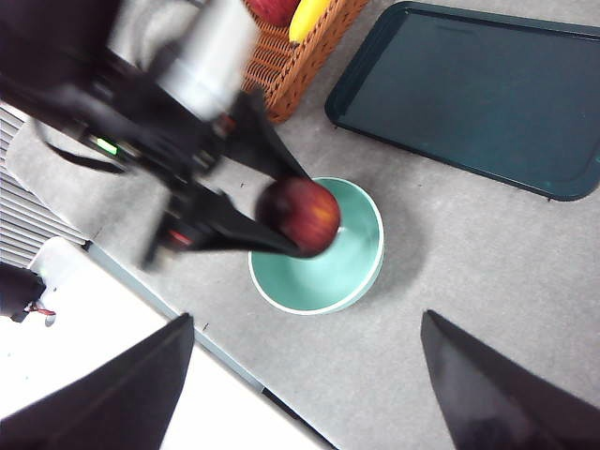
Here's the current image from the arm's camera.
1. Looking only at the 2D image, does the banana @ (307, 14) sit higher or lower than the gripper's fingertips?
In the 2D image, the banana @ (307, 14) appears higher than the gripper's fingertips.
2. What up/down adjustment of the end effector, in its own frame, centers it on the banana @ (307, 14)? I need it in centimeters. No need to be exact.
Move 12 cm up.
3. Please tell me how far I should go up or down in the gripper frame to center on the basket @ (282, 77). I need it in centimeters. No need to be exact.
The gripper should go 6 cm up.
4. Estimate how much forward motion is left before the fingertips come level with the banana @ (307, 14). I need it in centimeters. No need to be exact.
40 cm forward.
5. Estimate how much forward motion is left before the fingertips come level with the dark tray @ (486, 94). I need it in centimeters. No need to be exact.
30 cm forward.
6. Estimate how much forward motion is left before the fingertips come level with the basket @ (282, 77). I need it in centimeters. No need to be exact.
35 cm forward.
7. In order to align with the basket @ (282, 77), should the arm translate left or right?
Confirmed: left.
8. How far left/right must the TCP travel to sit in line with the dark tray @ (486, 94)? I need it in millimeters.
Around 165 mm to the right.
